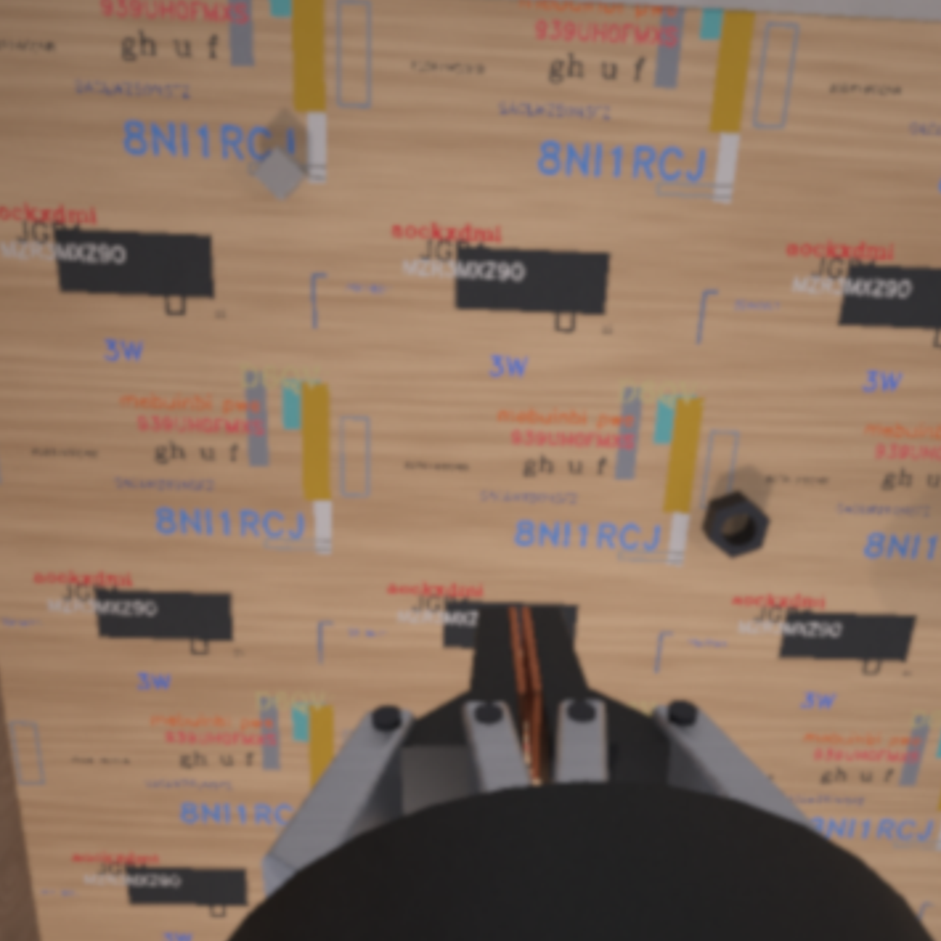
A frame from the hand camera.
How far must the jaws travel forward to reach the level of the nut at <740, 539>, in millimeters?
That'd be 301 millimeters.
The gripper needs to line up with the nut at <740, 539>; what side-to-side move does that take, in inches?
From here, 6.0 inches right.
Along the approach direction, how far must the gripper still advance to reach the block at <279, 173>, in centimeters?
That'd be 29.6 centimeters.
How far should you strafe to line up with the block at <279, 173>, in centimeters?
My estimate is 10.0 centimeters left.
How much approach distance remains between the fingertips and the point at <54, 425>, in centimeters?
31.4 centimeters in the pointing direction.
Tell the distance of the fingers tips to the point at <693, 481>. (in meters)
About 0.346 meters straight-line.
